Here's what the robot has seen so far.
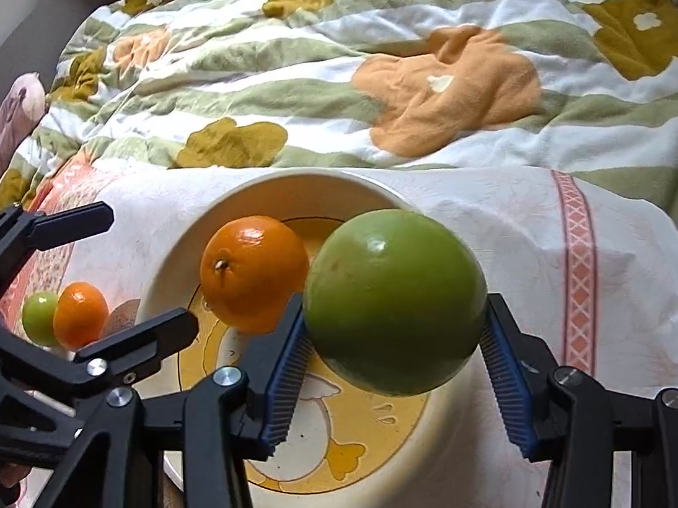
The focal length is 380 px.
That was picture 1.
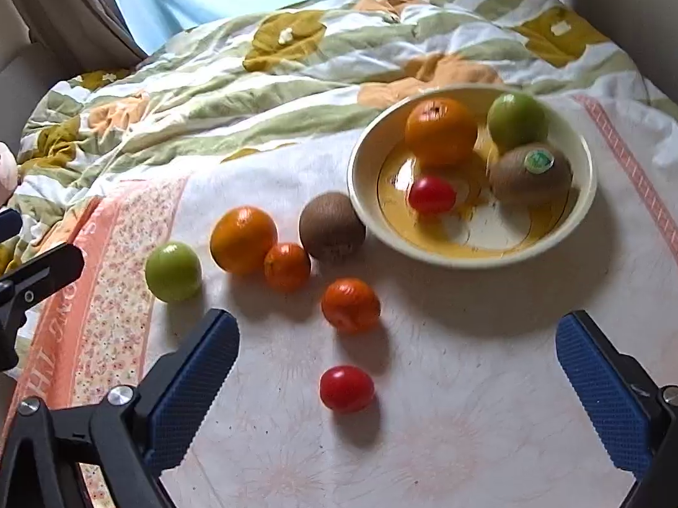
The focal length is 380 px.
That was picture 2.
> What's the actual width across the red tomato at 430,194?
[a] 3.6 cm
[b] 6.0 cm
a
